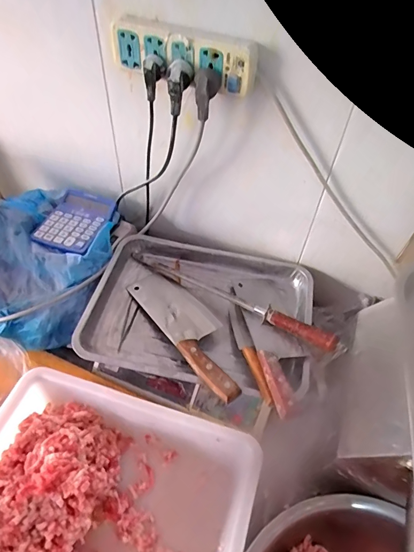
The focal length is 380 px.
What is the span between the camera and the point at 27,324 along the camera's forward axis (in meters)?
0.728

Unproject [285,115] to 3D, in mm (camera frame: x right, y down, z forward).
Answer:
(116, -238, 568)

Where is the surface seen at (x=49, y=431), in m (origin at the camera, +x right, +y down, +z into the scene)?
(-0.235, 0.231, 0.572)

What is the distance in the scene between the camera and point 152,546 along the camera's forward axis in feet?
1.795

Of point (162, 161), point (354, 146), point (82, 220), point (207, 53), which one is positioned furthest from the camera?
point (82, 220)

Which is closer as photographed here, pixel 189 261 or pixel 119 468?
pixel 119 468

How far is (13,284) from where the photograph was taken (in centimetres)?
74.3

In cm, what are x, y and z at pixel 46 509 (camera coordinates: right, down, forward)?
(-20.4, 29.6, 48.7)

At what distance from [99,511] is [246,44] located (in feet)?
2.244

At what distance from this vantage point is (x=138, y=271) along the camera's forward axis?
0.791 metres

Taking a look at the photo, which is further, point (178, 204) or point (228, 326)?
point (178, 204)

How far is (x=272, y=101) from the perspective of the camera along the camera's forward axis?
0.558 metres

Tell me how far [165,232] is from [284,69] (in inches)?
17.55

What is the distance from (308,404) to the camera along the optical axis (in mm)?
682

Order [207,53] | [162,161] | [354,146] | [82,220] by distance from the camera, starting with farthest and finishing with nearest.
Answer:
[82,220], [162,161], [354,146], [207,53]

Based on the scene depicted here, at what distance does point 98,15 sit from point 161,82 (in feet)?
0.502

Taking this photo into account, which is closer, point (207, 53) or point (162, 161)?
point (207, 53)

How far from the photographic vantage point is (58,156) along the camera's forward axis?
115.4 cm

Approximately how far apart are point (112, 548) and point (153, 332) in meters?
0.327

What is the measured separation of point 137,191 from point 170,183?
0.092 metres

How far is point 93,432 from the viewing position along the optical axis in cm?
59.2

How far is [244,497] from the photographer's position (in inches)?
19.91

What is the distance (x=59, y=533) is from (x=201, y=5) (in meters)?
0.708
